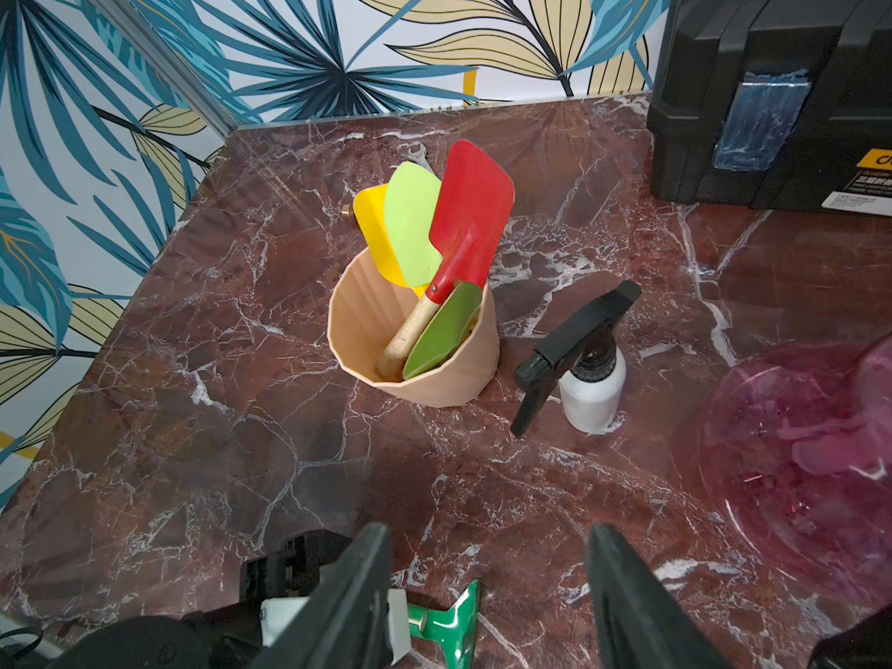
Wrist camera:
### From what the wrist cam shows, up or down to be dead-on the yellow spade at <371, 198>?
Up

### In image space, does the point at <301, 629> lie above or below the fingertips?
Below

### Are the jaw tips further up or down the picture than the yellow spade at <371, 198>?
Down

